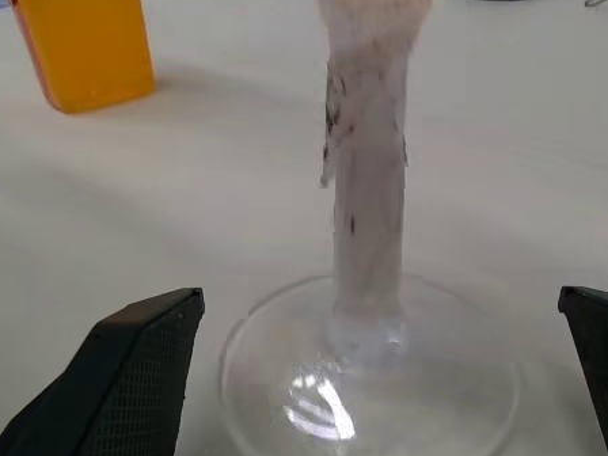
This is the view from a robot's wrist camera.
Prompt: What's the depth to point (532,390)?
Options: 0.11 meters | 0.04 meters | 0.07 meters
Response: 0.11 meters

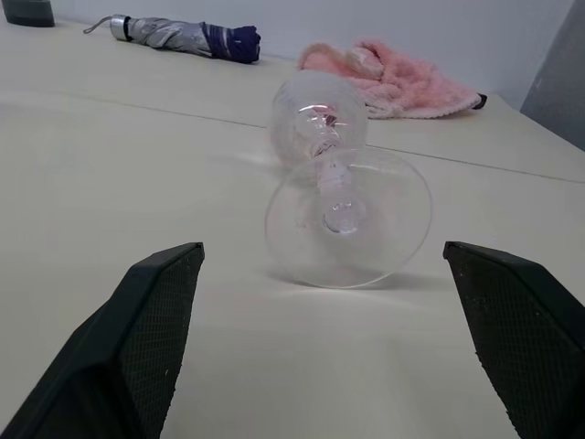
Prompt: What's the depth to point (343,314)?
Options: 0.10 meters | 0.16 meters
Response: 0.16 meters

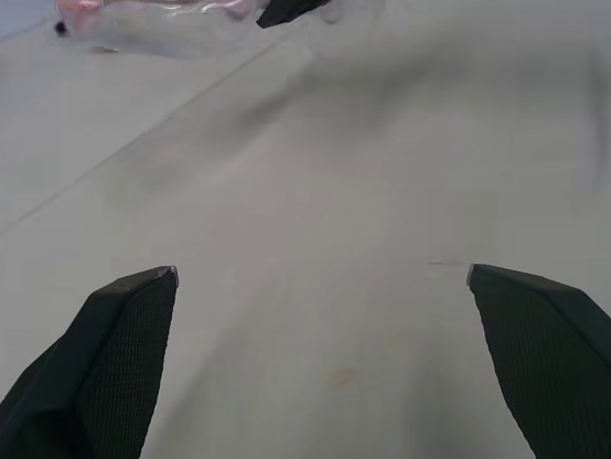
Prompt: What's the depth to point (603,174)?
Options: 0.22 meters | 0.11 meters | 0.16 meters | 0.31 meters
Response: 0.22 meters

